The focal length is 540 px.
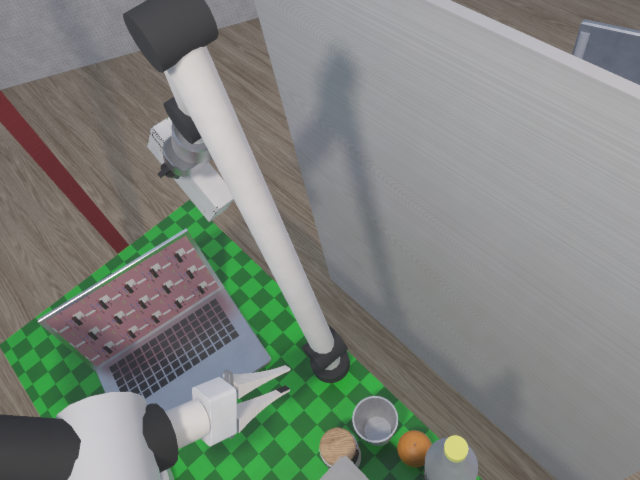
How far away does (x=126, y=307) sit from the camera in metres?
1.10

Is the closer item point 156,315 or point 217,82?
point 217,82

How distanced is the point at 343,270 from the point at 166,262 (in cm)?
101.5

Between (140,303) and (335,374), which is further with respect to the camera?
(140,303)

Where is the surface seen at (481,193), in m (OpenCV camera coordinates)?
(0.299, -0.086, 1.005)

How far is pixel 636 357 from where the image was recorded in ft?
3.19

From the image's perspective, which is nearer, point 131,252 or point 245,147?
point 245,147

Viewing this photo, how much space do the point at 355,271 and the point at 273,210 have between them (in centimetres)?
124.0

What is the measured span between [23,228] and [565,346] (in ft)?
8.20

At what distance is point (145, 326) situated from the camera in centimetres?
115.7

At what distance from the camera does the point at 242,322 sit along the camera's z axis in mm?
1162

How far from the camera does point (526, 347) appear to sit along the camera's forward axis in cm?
128.1

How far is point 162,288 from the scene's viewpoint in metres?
1.12

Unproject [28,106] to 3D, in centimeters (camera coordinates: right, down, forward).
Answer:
(-170.0, -77.9, 316.2)

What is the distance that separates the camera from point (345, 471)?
0.79 metres

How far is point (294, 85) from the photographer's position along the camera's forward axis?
1.31 meters

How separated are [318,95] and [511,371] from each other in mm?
876
